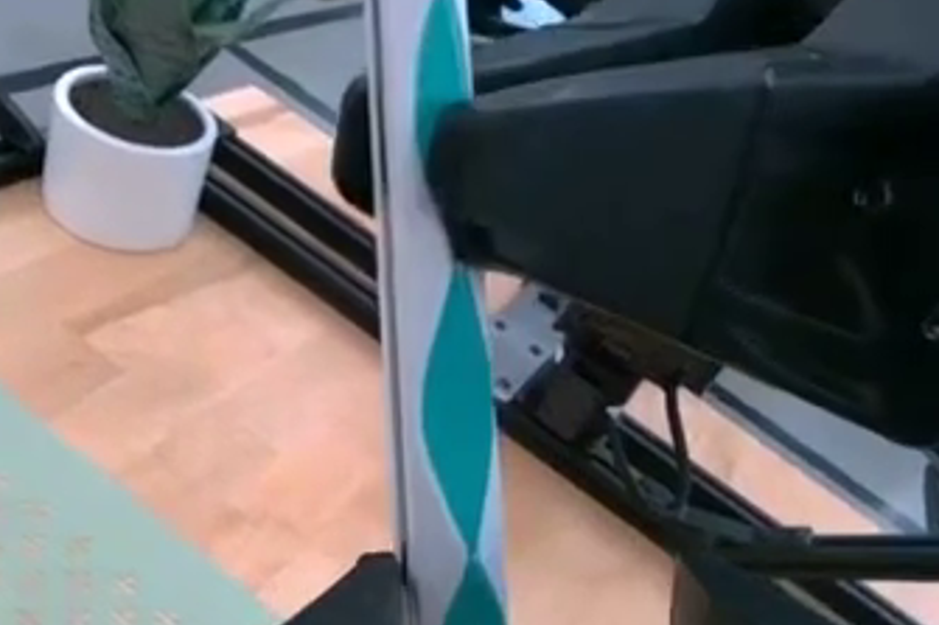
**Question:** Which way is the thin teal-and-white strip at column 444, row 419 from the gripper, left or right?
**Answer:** Pretty sure it's left.

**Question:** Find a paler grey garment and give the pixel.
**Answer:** No paler grey garment in view, so I can't say.

